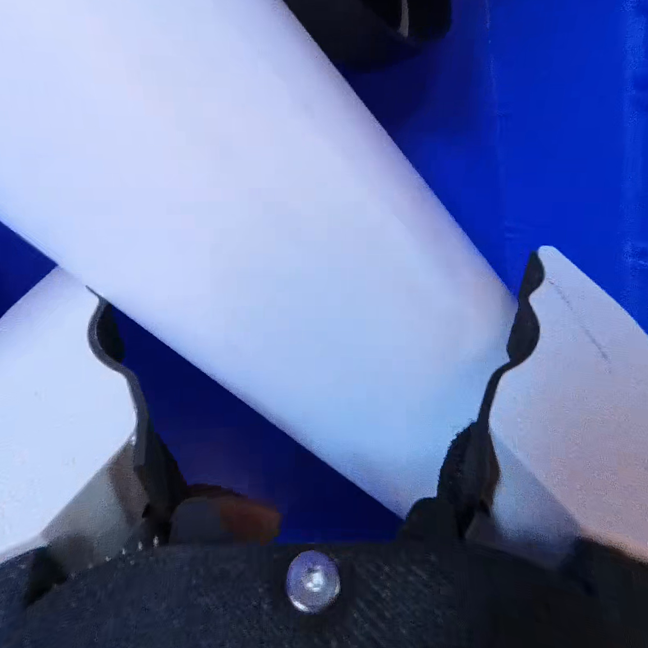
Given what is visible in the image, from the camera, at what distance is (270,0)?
0.08 metres

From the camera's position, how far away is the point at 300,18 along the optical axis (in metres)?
0.10

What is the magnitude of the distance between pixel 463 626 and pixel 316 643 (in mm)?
15

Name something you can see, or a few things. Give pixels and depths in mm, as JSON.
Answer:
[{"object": "white bottle", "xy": [152, 104], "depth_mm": 72}]

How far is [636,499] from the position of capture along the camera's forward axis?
0.212ft

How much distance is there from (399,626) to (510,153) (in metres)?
0.16

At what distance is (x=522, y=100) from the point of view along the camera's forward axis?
0.15 m

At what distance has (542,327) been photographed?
0.09 metres

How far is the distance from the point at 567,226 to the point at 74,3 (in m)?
0.15

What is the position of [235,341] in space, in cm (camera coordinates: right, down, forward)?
(-1.9, 0.3, 9.9)

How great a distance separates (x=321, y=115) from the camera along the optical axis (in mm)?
82

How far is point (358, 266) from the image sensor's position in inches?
3.70

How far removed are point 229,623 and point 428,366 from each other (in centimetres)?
7.1

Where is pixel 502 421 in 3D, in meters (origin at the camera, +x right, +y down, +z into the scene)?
(0.028, 0.014, 0.074)

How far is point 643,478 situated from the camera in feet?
0.22
